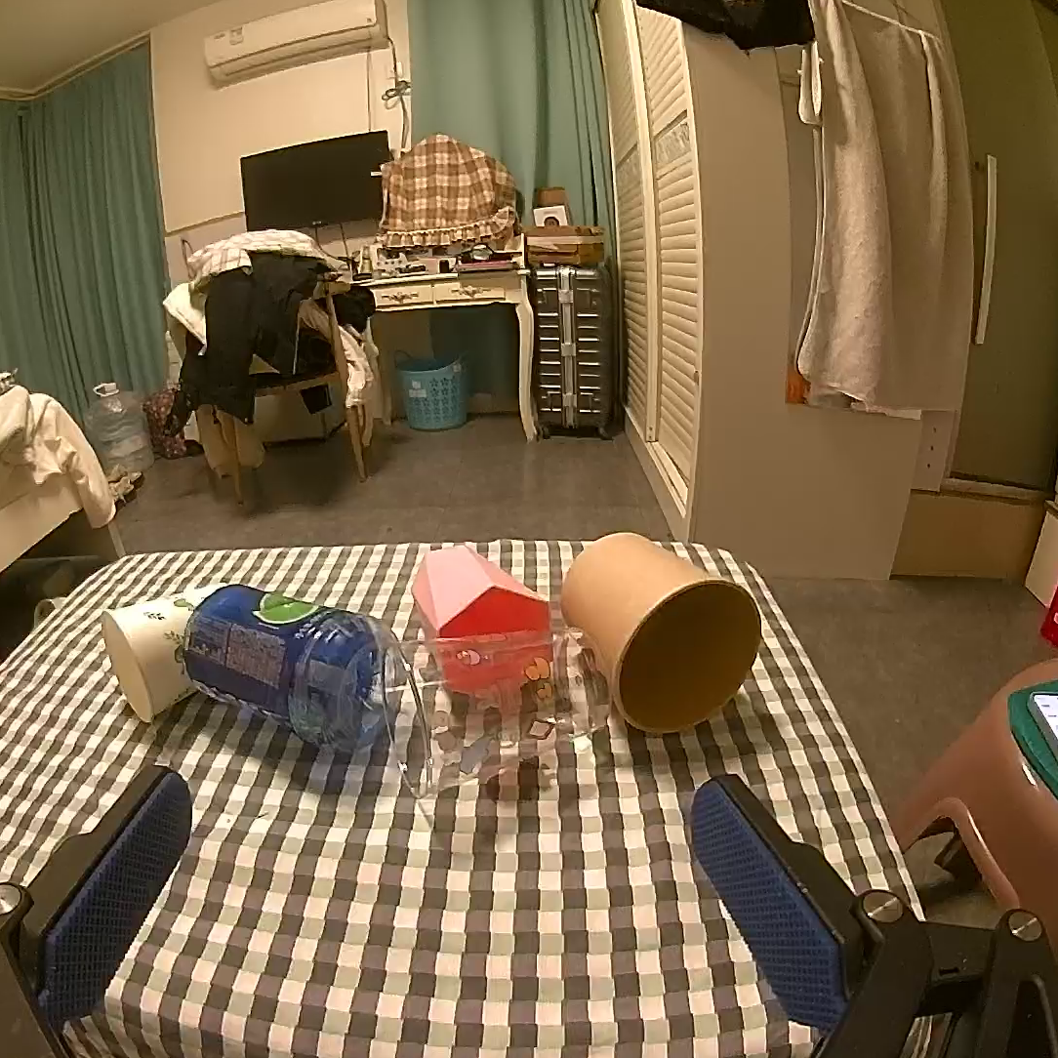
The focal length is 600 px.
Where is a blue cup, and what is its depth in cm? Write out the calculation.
Location: (289, 663)
Edges: (270, 715), (324, 606)
Span in pixels = √((324 − 270)² + (715 − 606)²) = 122 px
Actual span ≈ 5.9 cm
Depth = focal length × actual span / span in pixels = 600 × 5.9 / 122 = 29.0 cm
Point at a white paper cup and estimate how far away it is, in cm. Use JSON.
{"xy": [147, 653], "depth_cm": 29.8}
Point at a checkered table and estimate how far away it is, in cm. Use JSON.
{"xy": [445, 921], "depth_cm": 21.3}
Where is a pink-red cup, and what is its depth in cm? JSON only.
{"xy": [479, 599], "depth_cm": 30.1}
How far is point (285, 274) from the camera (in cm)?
151.8
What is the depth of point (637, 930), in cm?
19.9
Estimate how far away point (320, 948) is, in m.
0.20
